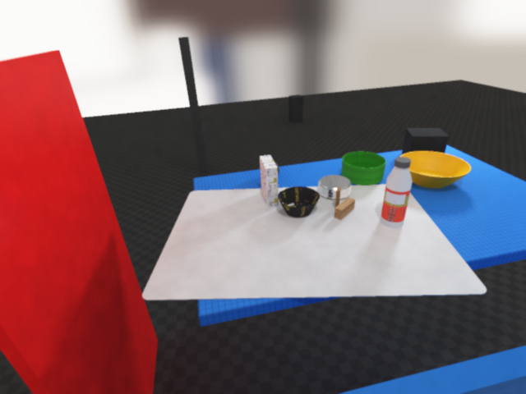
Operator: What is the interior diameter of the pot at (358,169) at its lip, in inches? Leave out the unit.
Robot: 5
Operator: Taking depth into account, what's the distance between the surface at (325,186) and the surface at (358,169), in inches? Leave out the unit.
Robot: 5
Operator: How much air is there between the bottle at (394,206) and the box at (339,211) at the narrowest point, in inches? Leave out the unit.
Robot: 3
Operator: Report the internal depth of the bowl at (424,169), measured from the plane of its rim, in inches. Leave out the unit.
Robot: 2
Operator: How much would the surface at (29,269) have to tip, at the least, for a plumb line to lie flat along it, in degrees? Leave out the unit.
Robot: 0
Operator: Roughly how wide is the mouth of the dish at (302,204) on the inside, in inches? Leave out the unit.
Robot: 4
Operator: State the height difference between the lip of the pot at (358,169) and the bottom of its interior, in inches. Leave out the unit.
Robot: 2
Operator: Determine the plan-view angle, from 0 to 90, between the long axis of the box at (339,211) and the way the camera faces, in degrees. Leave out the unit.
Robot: 44
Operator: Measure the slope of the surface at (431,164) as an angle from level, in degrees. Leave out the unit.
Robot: 50
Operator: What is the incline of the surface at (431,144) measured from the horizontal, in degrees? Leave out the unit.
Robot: 90
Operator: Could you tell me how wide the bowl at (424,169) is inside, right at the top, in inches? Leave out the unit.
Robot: 7
